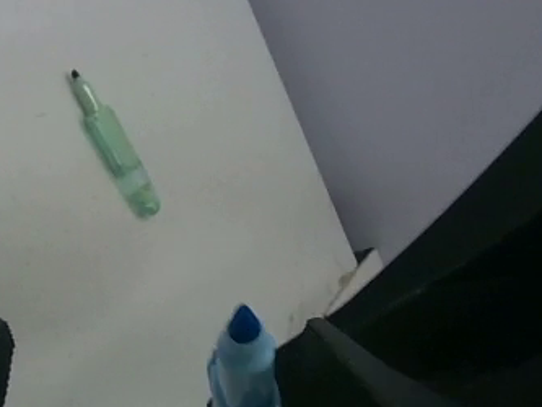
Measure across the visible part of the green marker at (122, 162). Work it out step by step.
Real size ≈ 11.4 cm
Opposite edges: (72, 70), (151, 215)
Size in the image = √((151 - 72)² + (215 - 70)²) = 165 px
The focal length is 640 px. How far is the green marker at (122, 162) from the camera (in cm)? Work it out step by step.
Depth = focal length × real size / size in the image = 640 × 11.4 / 165 = 44.2 cm
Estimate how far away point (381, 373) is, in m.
0.11
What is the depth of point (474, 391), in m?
0.14
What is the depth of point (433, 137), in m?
0.72
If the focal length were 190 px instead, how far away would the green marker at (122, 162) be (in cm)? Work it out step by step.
Depth = focal length × real size / size in the image = 190 × 11.4 / 165 = 13.1 cm
